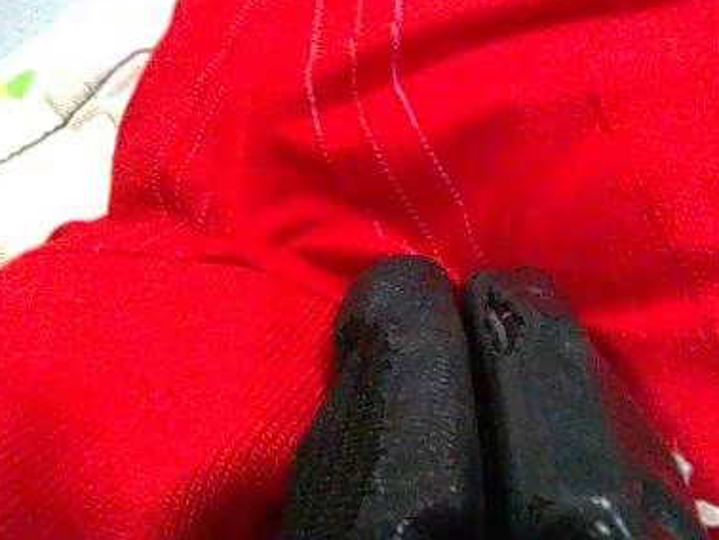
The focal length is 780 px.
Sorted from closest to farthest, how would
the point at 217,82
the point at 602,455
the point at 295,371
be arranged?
the point at 602,455, the point at 295,371, the point at 217,82

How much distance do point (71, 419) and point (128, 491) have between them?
0.012m

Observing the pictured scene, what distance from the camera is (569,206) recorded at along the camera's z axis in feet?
0.310

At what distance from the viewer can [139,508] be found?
0.241 feet

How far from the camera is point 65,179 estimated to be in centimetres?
15.0

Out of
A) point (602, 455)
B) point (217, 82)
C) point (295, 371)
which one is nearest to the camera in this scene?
point (602, 455)

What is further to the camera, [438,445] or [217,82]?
[217,82]

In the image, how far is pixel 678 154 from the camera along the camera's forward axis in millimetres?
89

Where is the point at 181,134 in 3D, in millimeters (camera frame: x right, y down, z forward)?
(-30, -22, 127)

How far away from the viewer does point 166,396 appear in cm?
8.4

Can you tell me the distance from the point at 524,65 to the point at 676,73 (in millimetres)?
20

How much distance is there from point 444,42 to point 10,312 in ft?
0.226

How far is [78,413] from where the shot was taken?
0.082 meters

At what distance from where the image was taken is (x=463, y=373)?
0.232 feet

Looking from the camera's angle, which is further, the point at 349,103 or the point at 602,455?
the point at 349,103

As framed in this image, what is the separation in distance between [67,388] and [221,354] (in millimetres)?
17

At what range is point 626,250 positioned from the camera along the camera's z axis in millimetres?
90

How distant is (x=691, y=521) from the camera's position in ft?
0.197

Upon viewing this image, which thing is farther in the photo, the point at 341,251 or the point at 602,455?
the point at 341,251

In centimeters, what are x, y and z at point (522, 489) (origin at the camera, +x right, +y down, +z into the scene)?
(1.3, 1.7, 6.1)

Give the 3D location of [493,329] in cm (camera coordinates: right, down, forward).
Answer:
(1.4, 0.6, 7.9)

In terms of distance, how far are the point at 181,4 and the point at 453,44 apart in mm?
58
